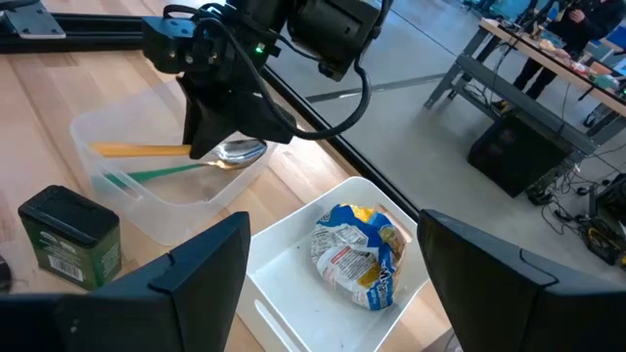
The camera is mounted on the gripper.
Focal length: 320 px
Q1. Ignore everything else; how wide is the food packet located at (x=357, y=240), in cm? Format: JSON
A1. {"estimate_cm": 8.8}

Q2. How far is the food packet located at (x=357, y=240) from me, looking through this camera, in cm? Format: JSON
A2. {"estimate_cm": 30.6}

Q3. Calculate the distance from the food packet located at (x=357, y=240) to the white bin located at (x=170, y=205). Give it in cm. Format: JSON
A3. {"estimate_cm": 17.5}

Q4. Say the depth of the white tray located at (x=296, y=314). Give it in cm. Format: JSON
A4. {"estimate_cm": 32.3}

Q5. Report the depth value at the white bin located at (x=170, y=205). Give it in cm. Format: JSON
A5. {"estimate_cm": 28.3}

